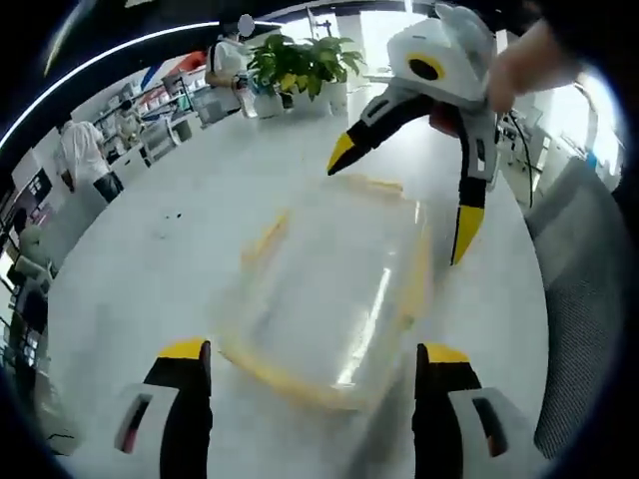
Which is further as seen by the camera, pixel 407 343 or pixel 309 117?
pixel 309 117

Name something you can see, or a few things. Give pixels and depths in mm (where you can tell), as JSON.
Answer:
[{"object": "white counter", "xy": [151, 259], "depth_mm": 268}, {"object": "clear plastic food container", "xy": [335, 289]}]

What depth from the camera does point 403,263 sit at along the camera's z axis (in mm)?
212

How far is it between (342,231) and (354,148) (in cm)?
10.1

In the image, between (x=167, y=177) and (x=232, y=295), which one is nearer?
(x=232, y=295)

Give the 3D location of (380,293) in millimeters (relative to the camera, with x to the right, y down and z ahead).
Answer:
(61, 45, 194)

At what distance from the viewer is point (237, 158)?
0.467m

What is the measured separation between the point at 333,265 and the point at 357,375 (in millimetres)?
114

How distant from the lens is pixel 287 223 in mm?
276

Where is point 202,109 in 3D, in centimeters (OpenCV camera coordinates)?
(-119.9, -143.5, 161.7)

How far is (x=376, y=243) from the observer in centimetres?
23.5

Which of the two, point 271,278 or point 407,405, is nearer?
point 407,405

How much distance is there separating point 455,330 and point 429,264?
0.078 meters

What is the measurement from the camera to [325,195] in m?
0.308

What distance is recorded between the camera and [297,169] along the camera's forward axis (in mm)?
375

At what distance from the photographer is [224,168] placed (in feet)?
1.439

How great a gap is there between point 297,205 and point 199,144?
2.238 ft

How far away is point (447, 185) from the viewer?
0.983 feet
